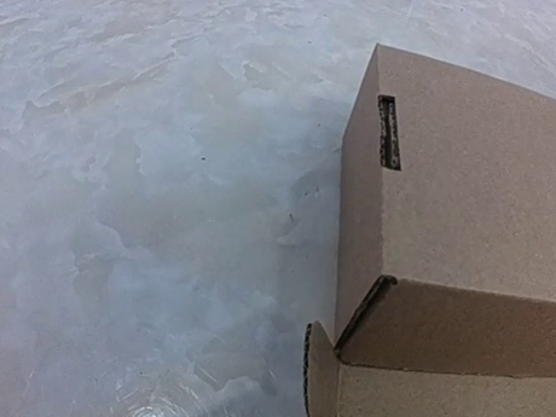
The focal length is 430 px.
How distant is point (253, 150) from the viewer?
0.17 metres

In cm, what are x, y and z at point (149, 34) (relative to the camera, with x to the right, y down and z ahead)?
(-7.3, -9.7, 21.9)

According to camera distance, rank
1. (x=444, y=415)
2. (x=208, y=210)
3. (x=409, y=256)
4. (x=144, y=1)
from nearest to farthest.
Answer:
(x=409, y=256) < (x=444, y=415) < (x=208, y=210) < (x=144, y=1)

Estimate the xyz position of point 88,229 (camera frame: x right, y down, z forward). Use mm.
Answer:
(-68, 7, 143)

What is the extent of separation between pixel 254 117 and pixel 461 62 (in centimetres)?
14.7

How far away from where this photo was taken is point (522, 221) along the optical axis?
9.8 centimetres

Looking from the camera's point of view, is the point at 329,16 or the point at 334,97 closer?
the point at 334,97

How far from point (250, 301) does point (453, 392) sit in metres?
0.07

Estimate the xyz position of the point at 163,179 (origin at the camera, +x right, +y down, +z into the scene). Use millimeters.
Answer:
(-44, -11, 160)

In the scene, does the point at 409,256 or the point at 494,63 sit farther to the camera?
the point at 494,63

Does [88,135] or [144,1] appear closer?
[88,135]

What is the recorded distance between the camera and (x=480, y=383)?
4.65 inches

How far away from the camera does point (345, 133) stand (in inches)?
7.21

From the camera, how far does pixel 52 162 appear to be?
0.16 metres

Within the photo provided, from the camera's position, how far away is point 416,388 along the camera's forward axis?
11.8cm

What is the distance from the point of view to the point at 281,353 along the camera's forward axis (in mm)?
125

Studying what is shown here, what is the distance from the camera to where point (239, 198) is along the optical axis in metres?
0.16

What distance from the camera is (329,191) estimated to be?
0.17 m

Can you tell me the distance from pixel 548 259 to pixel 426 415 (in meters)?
0.06

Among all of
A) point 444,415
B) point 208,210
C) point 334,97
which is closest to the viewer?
point 444,415

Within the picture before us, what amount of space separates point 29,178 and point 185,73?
0.09 meters

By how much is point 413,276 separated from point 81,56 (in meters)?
0.20

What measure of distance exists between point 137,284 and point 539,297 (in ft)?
0.39
